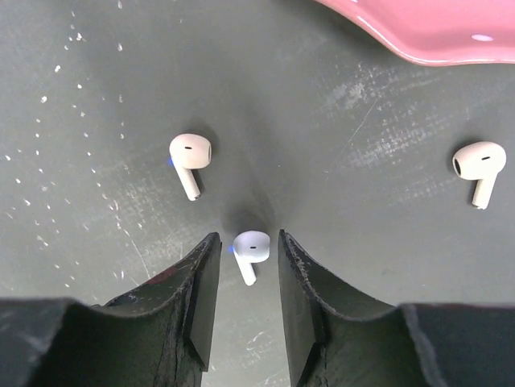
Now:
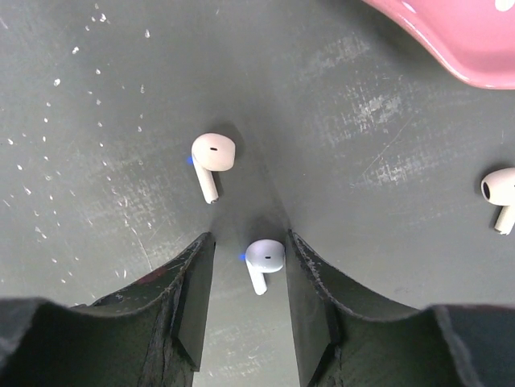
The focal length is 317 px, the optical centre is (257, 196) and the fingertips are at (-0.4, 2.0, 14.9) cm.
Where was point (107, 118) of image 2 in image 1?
[92, 128]
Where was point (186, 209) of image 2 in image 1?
[172, 207]
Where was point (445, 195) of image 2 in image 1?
[419, 175]
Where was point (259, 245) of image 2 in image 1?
[245, 236]
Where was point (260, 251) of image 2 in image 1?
[246, 241]
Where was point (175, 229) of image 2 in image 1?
[164, 228]
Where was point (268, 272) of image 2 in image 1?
[255, 262]
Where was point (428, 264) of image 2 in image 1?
[411, 244]
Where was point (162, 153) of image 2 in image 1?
[144, 157]
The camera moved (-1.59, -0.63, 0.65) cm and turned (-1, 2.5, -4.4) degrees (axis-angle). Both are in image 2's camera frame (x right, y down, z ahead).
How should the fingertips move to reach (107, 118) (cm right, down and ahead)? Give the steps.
Match in image 1: (92, 128)
Lens distortion: small
Corrected for the turn = (92, 128) rotated by (1, -2.5, 4.4) degrees = (79, 107)
Disparity in x = 79 − 107 = -28 px
Pixels from centre = 79 − 257 = -178 px
Depth = (focal length × move right − pixels from centre × move ahead) / disparity = (317 × (-1.59) − (-178) × 0.65) / (-28) = (-504.03 − (-115.7)) / (-28) = -388.33 / (-28) = 13.9 cm
Right of the camera = (x − centre x) × depth / focal length = (107 − 257) × 13.9 / 317 = -6.6 cm
Down from the camera = (y − centre y) × depth / focal length = (118 − 196) × 13.9 / 317 = -3.4 cm
Offset = (right, down, depth) − fingertips = (-6.6, -3.4, 13.9) − (-0.4, 2.0, 14.9) = (-6.2, -5.4, -1.0) cm
Between the fingers? no
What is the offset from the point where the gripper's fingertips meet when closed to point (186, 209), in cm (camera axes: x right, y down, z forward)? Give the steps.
Match in image 1: (172, 207)
Lens distortion: small
Corrected for the turn = (172, 207) rotated by (1, -2.5, 4.4) degrees = (157, 194)
Disparity in x = 157 − 186 = -29 px
Pixels from centre = 157 − 257 = -100 px
Depth = (focal length × move right − pixels from centre × move ahead) / disparity = (317 × (-1.59) − (-100) × 0.65) / (-29) = (-504.03 − (-65)) / (-29) = -439.03 / (-29) = 15.1 cm
Right of the camera = (x − centre x) × depth / focal length = (186 − 257) × 15.1 / 317 = -3.4 cm
Down from the camera = (y − centre y) × depth / focal length = (209 − 196) × 15.1 / 317 = 0.6 cm
Offset = (right, down, depth) − fingertips = (-3.4, 0.6, 15.1) − (-0.4, 2.0, 14.9) = (-3.0, -1.4, 0.2) cm
Between the fingers? maybe
